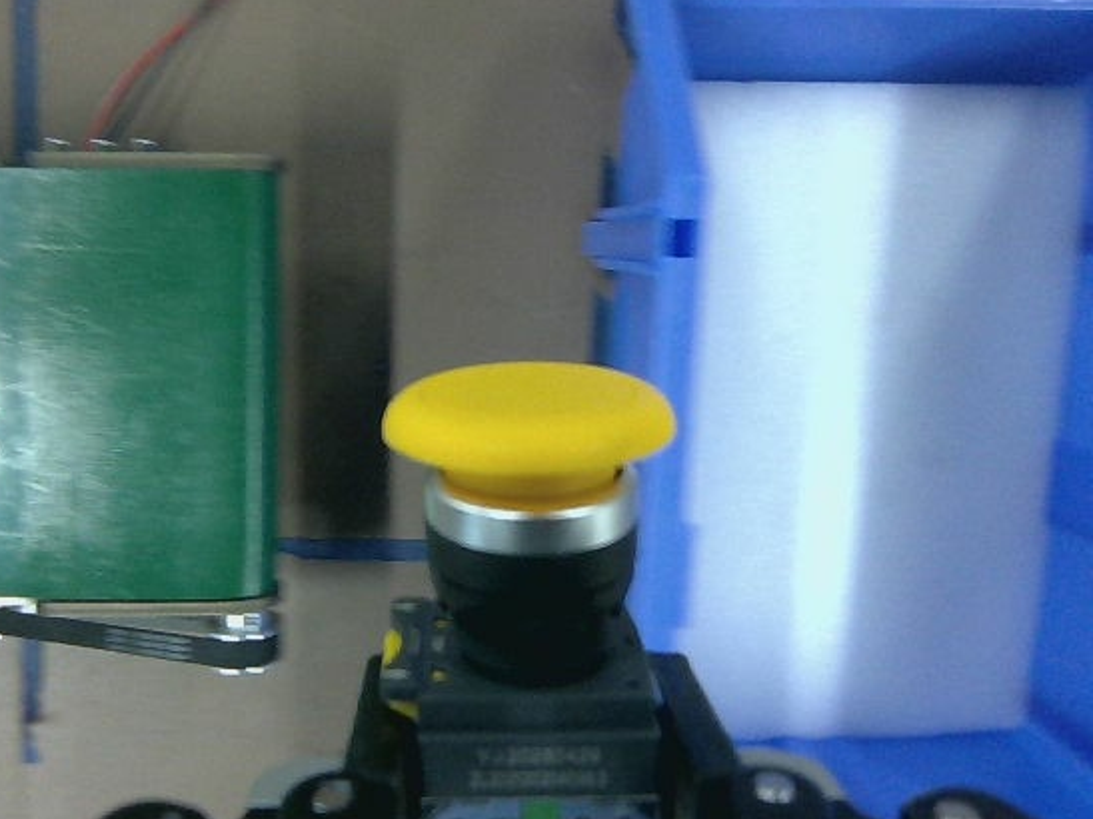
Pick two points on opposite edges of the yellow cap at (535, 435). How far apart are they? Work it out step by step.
Physical size ≈ 4.3 cm
Edge pixels: (384, 435), (672, 435)
Size in the image = 672 - 384 = 288 px
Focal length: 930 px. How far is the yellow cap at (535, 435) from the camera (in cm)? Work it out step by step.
Depth = focal length · physical size / size in the image = 930 · 4.3 / 288 = 13.9 cm
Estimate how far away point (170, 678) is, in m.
0.406
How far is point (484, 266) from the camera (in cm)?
38.3
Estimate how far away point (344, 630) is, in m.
0.404
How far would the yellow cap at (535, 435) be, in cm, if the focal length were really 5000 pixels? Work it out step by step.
Depth = focal length · physical size / size in the image = 5000 · 4.3 / 288 = 74.7 cm
